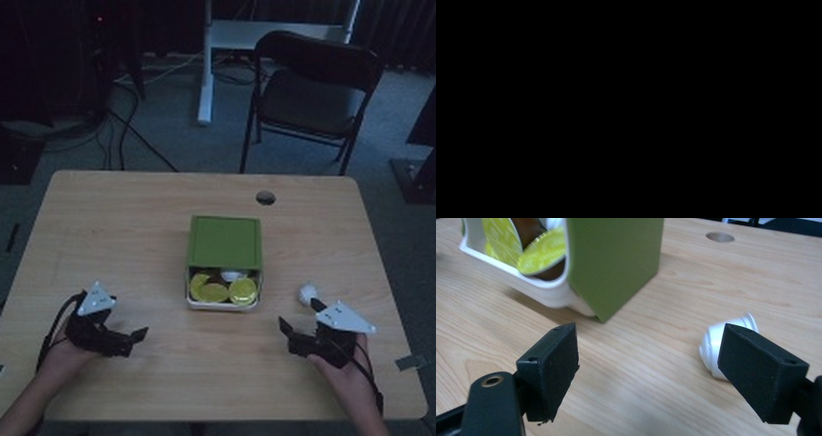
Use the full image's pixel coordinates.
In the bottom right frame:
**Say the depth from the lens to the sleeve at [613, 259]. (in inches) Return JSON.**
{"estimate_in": 6.5}

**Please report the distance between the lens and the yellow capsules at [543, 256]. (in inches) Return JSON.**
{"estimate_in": 5.3}

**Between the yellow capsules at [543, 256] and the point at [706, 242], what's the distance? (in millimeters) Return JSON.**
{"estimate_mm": 301}

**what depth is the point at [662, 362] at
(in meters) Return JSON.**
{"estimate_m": 0.164}

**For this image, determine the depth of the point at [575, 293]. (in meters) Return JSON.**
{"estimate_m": 0.148}

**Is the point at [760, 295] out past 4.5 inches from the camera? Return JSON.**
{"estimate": true}

